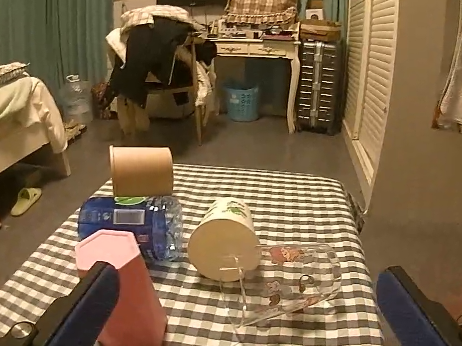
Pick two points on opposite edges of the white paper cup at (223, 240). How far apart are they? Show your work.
Actual size ≈ 6.9 cm
Opposite edges: (186, 248), (256, 234)
Apparent size = sqrt((256 - 186)^2 + (248 - 234)^2) = 71 px
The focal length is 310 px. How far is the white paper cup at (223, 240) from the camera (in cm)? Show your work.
Distance = focal length * actual size / apparent size = 310 * 6.9 / 71 = 30.1 cm
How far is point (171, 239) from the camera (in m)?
0.316
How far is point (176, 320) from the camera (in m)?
0.254
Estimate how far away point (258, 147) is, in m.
2.105
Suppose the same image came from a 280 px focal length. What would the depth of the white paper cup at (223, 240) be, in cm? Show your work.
Distance = focal length * actual size / apparent size = 280 * 6.9 / 71 = 27.2 cm
